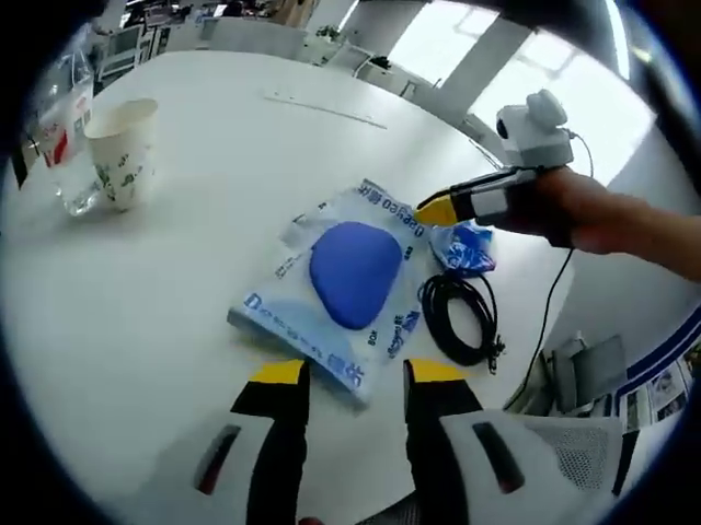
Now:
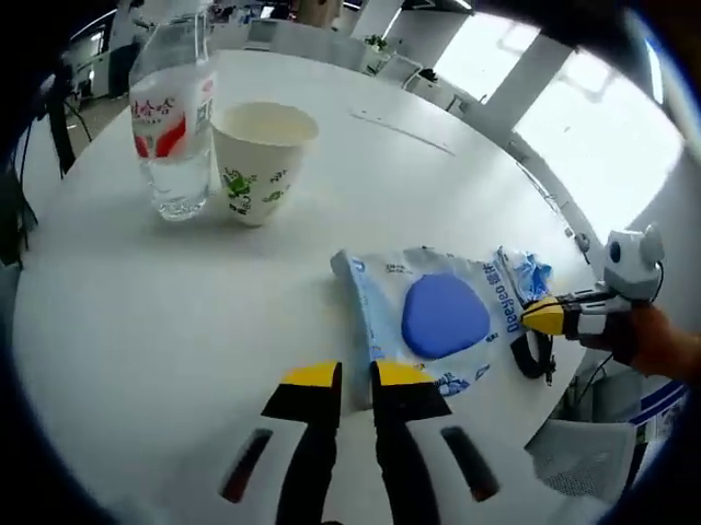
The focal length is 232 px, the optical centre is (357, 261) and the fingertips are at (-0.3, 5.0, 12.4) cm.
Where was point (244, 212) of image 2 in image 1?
[114, 199]
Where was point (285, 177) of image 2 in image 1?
[130, 160]
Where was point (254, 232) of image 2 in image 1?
[125, 215]
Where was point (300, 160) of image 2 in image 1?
[139, 142]
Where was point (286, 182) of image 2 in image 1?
[135, 164]
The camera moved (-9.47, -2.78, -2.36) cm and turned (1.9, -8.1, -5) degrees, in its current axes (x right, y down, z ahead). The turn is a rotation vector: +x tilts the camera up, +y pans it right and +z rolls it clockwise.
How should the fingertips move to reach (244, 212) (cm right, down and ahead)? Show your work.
In image 1: (114, 199)
Lens distortion: too large to triangulate
Estimated depth ≈ 15.5 cm
Right of the camera ≈ -8.4 cm
Down from the camera ≈ -3.6 cm
From the fingertips = (right, down, depth) - fingertips = (-8.4, -3.6, 15.5) - (-0.3, 5.0, 12.4) = (-8.1, -8.6, 3.1) cm
Between the fingers? no
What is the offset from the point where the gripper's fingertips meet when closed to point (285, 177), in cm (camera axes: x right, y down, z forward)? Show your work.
In image 1: (130, 160)
Lens distortion: too large to triangulate
Estimated depth ≈ 13.9 cm
Right of the camera ≈ -4.7 cm
Down from the camera ≈ -5.5 cm
From the fingertips = (right, down, depth) - fingertips = (-4.7, -5.5, 13.9) - (-0.3, 5.0, 12.4) = (-4.4, -10.5, 1.5) cm
Between the fingers? no
